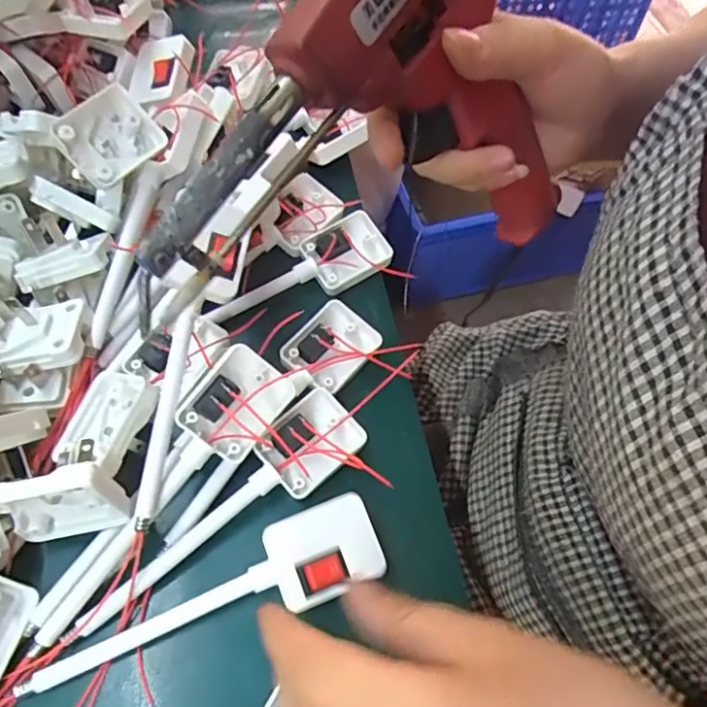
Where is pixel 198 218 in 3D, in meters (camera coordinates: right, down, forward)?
(-0.052, -0.045, 0.196)

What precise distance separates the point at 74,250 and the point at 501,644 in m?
0.282

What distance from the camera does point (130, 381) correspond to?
27.4cm

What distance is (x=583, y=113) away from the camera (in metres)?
0.267

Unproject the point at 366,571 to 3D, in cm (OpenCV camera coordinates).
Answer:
(0.6, 9.6, 24.6)

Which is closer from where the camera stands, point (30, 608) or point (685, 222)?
point (685, 222)

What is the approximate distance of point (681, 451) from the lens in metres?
0.165

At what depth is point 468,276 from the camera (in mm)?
1143

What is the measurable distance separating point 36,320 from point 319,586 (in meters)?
0.190

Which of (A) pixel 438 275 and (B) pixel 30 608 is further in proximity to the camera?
(A) pixel 438 275

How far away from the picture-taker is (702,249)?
169mm

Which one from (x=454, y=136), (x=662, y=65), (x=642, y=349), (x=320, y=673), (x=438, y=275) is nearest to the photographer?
(x=320, y=673)

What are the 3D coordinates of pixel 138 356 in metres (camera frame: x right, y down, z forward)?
(-0.112, 0.002, 0.300)

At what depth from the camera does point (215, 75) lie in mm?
406

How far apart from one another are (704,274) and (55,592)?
276mm

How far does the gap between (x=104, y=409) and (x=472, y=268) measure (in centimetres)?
94.3

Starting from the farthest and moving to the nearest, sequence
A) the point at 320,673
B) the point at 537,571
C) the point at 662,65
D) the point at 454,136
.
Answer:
1. the point at 537,571
2. the point at 662,65
3. the point at 454,136
4. the point at 320,673

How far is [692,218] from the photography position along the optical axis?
176 mm

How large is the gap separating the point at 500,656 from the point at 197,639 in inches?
5.47

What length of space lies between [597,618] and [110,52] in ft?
1.455

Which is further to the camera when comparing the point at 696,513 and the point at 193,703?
the point at 193,703

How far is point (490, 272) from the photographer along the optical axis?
1.168m

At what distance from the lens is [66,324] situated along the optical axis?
0.289 meters
